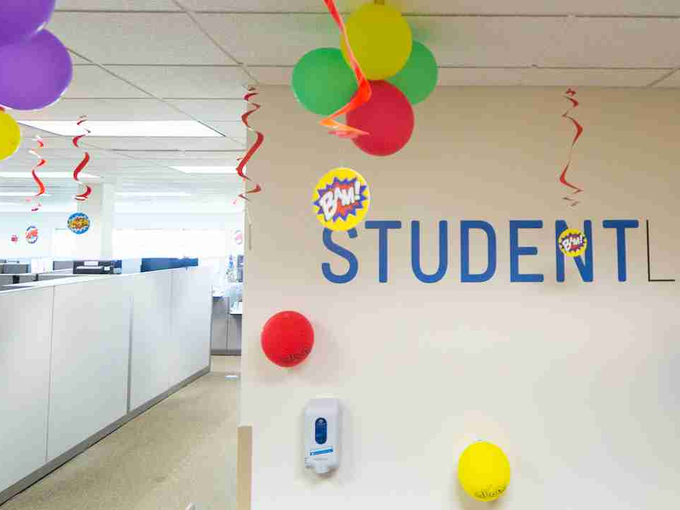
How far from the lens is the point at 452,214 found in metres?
2.22

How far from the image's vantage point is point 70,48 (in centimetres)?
212

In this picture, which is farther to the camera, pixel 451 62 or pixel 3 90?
pixel 451 62

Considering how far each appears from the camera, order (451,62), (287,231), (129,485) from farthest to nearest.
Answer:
(129,485) > (287,231) > (451,62)

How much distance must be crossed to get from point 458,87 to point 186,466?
12.9ft

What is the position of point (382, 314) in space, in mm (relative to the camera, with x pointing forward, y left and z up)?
(2273, -199, -238)

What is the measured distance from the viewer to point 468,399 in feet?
7.18

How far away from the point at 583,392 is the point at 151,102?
2326mm

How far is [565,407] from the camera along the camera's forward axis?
2.10 metres

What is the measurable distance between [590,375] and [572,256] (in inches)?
19.5

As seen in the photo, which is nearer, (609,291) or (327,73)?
(327,73)

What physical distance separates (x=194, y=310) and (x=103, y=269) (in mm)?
1508

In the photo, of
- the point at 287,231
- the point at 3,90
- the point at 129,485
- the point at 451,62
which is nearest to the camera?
the point at 3,90

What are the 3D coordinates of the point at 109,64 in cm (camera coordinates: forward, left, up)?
(228, 79, 70)

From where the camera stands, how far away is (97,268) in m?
6.90

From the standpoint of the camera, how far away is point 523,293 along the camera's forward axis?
84.9 inches

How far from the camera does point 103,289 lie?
19.7 ft

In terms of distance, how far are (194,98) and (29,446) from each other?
3.32 metres

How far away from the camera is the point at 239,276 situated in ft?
35.8

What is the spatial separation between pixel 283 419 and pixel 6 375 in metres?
3.02

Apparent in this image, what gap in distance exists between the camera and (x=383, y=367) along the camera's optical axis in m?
2.26

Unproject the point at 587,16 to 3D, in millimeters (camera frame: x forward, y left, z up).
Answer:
(1432, -708, 686)
